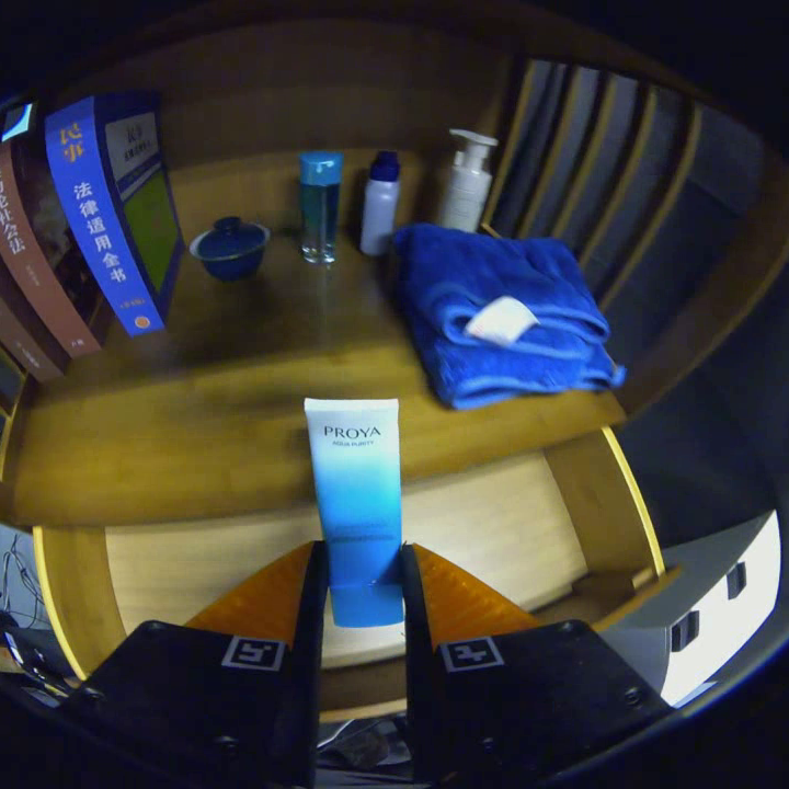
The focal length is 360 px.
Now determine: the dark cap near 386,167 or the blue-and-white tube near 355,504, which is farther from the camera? the dark cap
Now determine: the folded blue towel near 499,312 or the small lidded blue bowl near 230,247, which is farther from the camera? the small lidded blue bowl
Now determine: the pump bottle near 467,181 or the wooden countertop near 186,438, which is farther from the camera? the pump bottle
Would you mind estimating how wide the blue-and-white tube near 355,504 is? approximately 0.033 meters
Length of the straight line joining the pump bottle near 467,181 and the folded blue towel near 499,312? approximately 0.190 meters
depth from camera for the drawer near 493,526 approximately 0.324 meters
